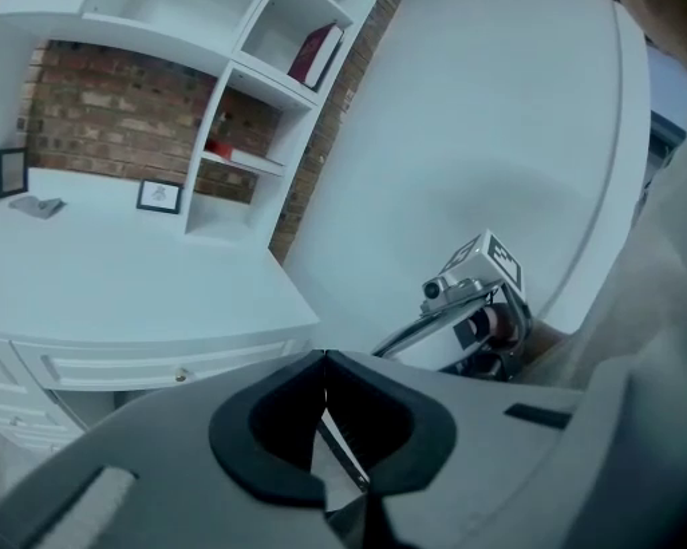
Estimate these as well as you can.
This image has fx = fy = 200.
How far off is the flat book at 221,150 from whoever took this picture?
0.404m
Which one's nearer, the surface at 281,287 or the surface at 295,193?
the surface at 281,287
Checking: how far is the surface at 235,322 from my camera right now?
0.358m
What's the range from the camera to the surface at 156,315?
0.266m
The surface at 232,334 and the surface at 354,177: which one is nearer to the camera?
the surface at 232,334
